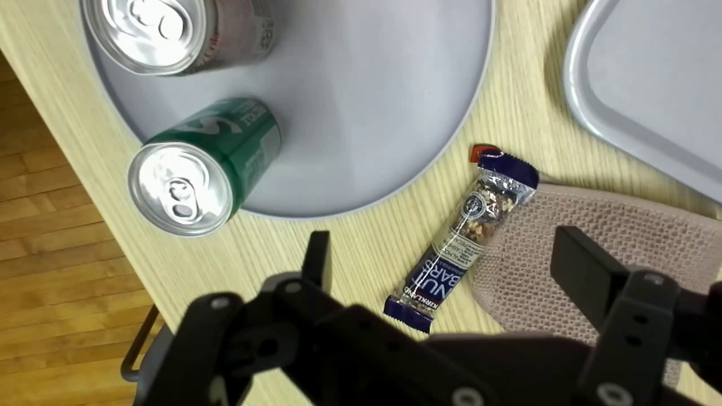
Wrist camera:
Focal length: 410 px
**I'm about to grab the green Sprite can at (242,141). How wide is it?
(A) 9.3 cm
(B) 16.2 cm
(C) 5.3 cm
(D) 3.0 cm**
(C) 5.3 cm

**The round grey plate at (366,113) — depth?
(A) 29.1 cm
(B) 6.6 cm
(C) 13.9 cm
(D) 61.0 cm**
(A) 29.1 cm

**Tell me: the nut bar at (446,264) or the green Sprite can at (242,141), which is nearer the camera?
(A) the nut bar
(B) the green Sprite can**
(B) the green Sprite can

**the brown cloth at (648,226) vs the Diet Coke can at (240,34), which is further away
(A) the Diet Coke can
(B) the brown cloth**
(B) the brown cloth

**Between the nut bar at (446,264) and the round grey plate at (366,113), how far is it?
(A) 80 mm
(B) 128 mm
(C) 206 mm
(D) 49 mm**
(B) 128 mm

